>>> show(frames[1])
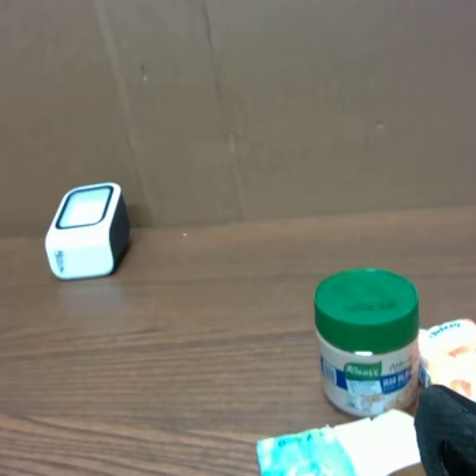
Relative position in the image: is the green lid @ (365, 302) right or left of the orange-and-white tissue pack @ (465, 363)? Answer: left
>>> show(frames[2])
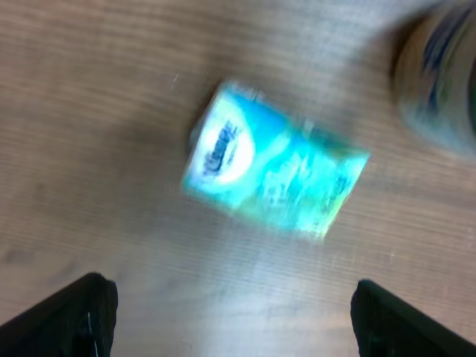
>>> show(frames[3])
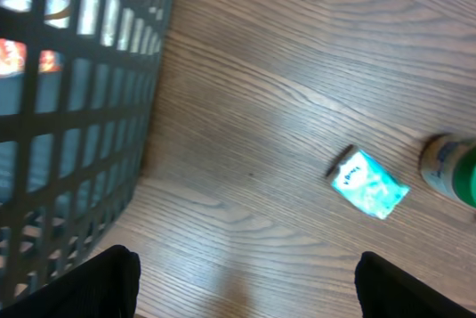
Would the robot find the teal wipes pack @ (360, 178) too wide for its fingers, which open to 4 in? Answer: no
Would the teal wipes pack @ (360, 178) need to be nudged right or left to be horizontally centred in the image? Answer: left
